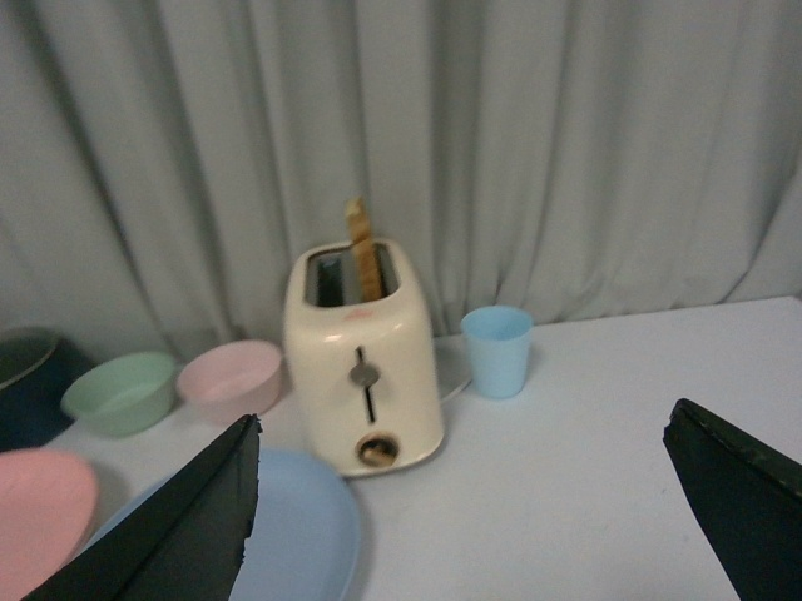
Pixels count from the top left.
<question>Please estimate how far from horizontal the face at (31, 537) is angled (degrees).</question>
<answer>Around 2°.</answer>
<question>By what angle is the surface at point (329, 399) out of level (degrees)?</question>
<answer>Around 87°.</answer>
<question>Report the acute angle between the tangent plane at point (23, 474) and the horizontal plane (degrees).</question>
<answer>Around 37°.</answer>
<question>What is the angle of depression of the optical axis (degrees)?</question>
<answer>Around 28°.</answer>
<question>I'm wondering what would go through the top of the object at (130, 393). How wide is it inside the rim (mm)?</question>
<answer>Around 105 mm.</answer>
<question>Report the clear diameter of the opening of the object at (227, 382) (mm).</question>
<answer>Around 104 mm.</answer>
